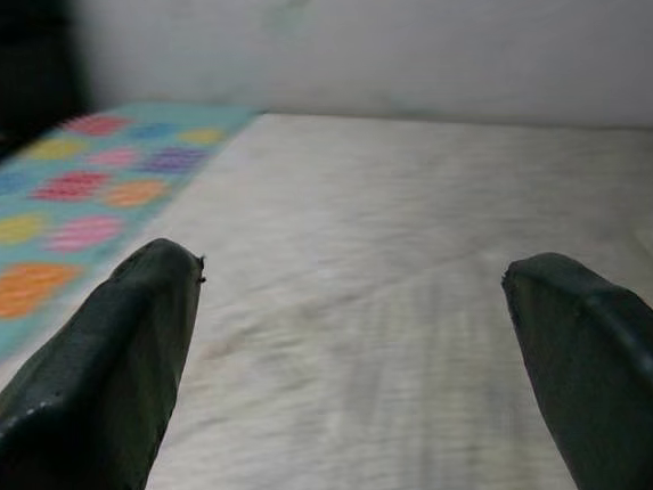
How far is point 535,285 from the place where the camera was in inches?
3.64

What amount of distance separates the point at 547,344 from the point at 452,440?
0.458 meters

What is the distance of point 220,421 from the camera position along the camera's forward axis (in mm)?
521

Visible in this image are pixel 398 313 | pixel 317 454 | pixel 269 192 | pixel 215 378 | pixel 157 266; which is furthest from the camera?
pixel 269 192

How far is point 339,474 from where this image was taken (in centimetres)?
46.6

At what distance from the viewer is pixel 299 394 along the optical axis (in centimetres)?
54.9

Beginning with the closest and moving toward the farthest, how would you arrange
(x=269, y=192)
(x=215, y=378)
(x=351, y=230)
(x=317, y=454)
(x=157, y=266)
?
(x=157, y=266) < (x=317, y=454) < (x=215, y=378) < (x=351, y=230) < (x=269, y=192)

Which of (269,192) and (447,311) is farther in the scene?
(269,192)

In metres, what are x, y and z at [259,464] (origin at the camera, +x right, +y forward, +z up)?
(-0.069, 0.476, -0.224)

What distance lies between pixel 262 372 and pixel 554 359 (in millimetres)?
525

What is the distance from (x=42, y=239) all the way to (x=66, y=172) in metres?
0.292

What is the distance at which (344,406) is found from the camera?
53.5cm

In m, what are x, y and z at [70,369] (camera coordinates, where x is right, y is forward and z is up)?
(-0.032, 0.058, -0.016)

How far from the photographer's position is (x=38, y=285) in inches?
29.02

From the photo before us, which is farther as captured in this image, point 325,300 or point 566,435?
point 325,300

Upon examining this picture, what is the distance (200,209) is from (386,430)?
596mm

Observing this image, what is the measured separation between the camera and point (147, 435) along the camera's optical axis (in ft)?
0.249

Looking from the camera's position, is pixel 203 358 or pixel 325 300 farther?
pixel 325 300

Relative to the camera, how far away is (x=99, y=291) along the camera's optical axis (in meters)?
0.073

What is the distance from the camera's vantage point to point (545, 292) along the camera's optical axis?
0.290ft

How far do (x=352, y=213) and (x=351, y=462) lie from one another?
0.508 metres

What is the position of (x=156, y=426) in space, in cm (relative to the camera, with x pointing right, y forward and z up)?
(-2.9, 8.0, -3.1)

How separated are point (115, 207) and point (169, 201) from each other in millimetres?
106
